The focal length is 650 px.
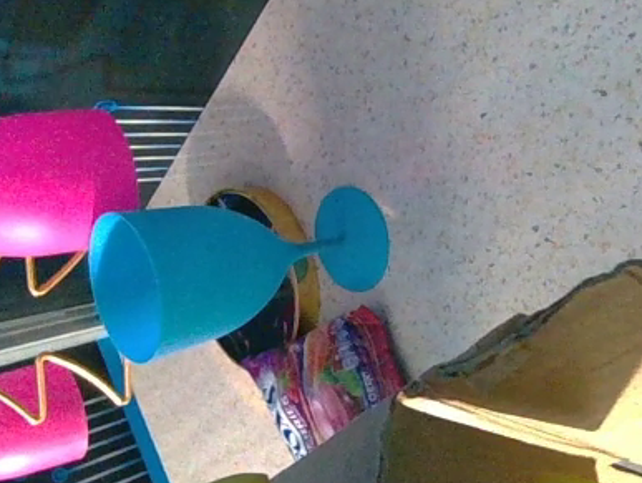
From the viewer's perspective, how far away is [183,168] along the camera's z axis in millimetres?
628

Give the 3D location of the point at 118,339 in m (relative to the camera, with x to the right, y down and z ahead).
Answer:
(-0.113, 0.055, 0.376)

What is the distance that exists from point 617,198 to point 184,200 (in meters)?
0.429

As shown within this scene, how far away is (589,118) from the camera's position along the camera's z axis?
31.0cm

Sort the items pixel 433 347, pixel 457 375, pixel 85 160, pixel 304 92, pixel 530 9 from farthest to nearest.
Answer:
pixel 304 92, pixel 433 347, pixel 85 160, pixel 530 9, pixel 457 375

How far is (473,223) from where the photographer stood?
1.230 feet

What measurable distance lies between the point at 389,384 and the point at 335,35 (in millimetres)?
235

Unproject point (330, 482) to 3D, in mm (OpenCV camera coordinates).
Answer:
(2, 39, 105)

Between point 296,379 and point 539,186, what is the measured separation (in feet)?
0.746

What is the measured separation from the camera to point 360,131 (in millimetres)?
436

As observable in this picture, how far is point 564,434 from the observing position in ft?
0.348

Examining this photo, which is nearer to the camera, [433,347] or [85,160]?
[85,160]

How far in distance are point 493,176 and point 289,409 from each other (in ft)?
0.768

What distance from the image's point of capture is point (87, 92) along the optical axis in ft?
1.663

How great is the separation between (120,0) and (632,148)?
33.1cm

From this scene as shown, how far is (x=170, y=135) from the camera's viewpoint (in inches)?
23.67

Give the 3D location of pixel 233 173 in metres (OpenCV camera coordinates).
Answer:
(-0.073, -0.057, 0.564)

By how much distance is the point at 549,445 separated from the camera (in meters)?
0.106

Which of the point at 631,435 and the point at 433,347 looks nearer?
the point at 631,435

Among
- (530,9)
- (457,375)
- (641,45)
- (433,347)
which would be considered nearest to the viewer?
(457,375)

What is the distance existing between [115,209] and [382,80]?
0.179m

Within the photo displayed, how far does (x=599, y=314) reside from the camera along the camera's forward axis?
3.74 inches
